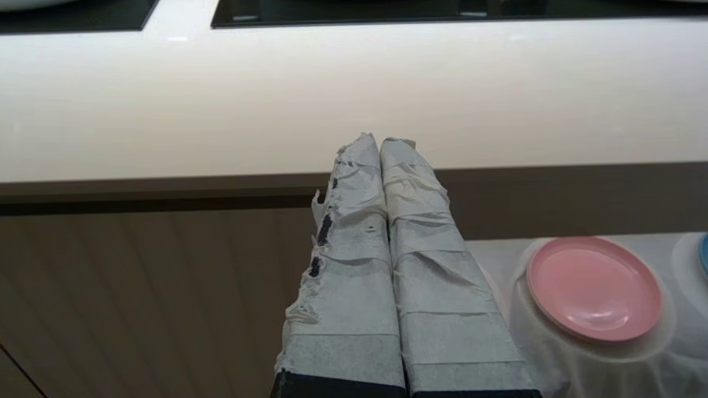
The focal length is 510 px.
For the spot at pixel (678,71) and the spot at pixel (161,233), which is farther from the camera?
spot at pixel (678,71)

